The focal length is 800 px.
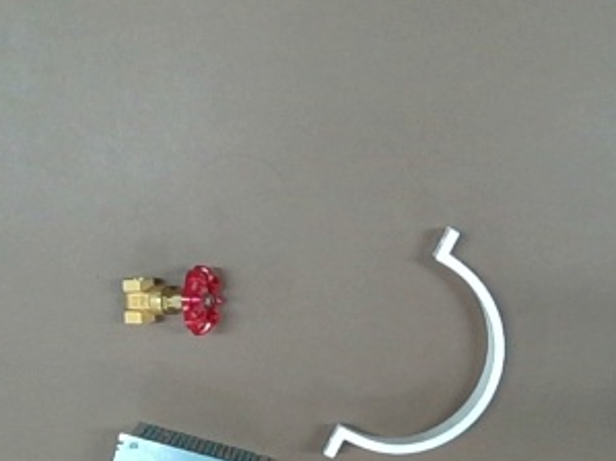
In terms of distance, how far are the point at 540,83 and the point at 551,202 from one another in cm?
9.0

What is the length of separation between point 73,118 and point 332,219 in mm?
213

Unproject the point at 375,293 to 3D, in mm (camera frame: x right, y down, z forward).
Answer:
(53, 50, 620)

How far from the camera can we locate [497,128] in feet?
2.01

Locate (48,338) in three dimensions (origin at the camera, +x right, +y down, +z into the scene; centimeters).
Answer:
(-20.6, 8.6, 62.8)

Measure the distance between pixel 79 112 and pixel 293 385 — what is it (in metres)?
0.27

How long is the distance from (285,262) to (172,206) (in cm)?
9.7

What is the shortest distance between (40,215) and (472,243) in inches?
13.22

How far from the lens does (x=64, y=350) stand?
2.061ft

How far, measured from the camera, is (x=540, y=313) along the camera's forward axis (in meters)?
0.62

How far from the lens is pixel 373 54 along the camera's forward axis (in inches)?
24.16

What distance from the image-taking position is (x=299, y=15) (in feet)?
2.01

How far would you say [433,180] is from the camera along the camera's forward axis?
2.021 feet

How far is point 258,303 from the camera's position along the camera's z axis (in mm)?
623

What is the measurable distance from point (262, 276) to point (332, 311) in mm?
61

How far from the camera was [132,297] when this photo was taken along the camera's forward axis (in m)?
0.60

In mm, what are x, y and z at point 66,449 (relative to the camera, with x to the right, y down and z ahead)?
(-195, 177, 631)

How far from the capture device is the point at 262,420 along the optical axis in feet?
2.06
